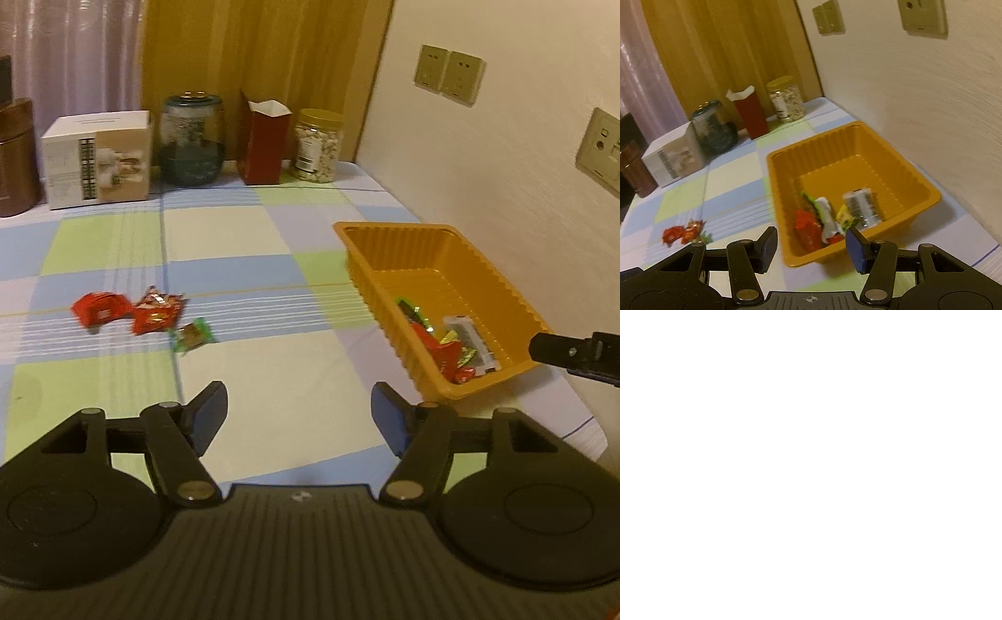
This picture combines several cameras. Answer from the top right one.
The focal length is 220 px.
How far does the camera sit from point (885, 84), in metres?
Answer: 0.407 m
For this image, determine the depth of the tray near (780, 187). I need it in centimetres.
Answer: 36.6 cm
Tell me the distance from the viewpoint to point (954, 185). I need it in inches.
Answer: 11.8 in
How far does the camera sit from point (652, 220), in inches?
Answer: 19.5 in
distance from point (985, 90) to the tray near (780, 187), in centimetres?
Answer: 33.8 cm
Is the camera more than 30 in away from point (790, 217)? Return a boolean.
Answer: false
